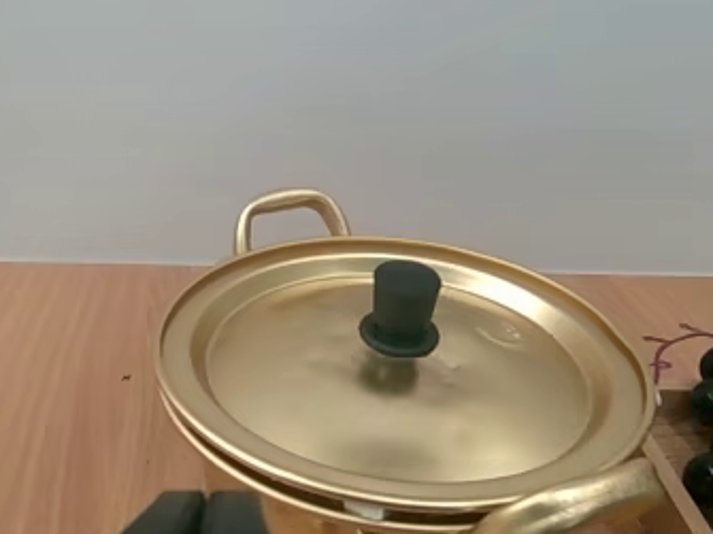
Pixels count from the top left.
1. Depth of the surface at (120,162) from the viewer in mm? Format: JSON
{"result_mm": 457}
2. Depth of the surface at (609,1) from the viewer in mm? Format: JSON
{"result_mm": 449}
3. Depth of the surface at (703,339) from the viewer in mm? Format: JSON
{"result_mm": 466}
